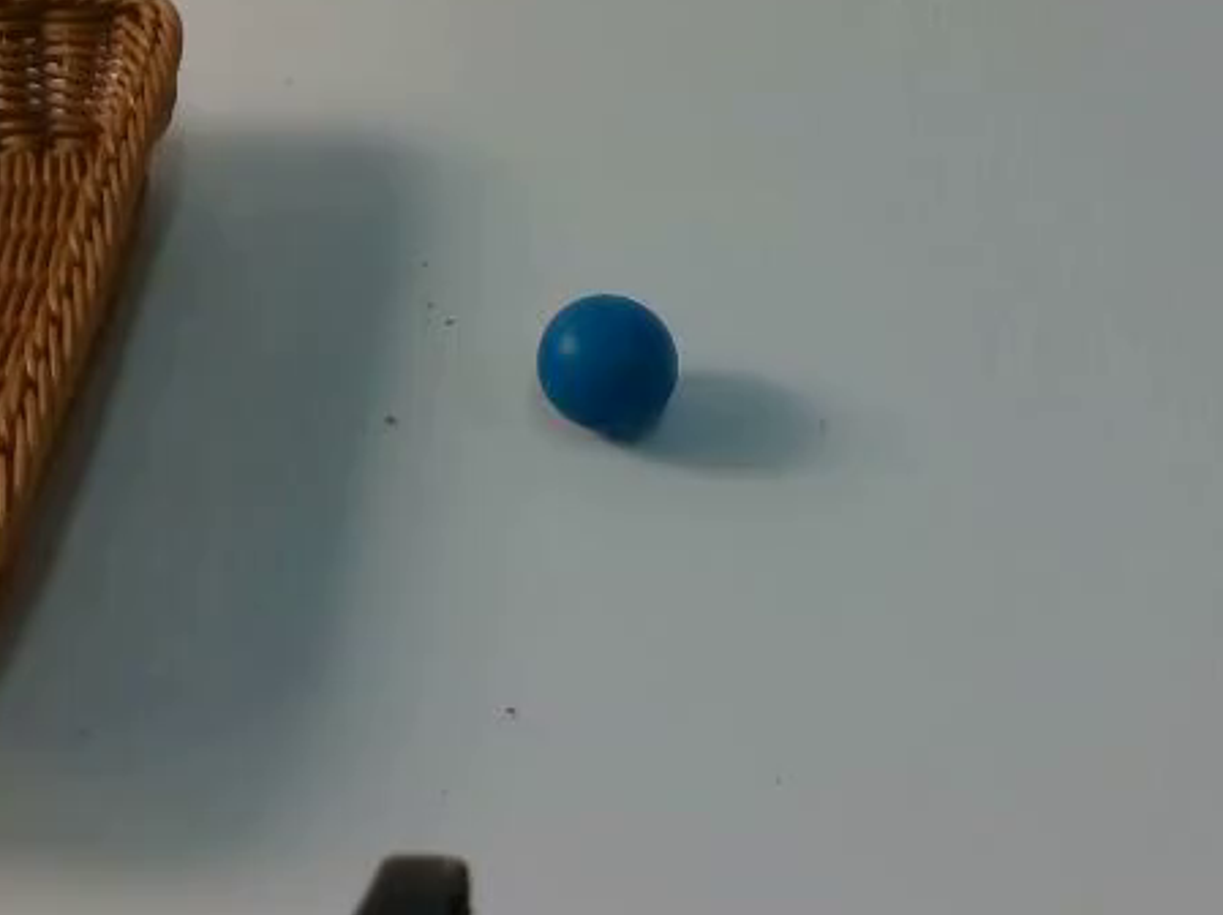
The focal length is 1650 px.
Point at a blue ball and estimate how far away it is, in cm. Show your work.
Location: (611, 363)
Endpoints: (543, 331), (672, 395)
Size in pixels = sqrt((672 - 543)**2 + (395 - 331)**2) = 144 px
True size ~ 4.3 cm
Depth = focal length * true size / size in pixels = 1650 * 4.3 / 144 = 49.3 cm
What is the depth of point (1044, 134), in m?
0.601
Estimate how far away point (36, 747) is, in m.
0.443
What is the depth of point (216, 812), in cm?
42.8
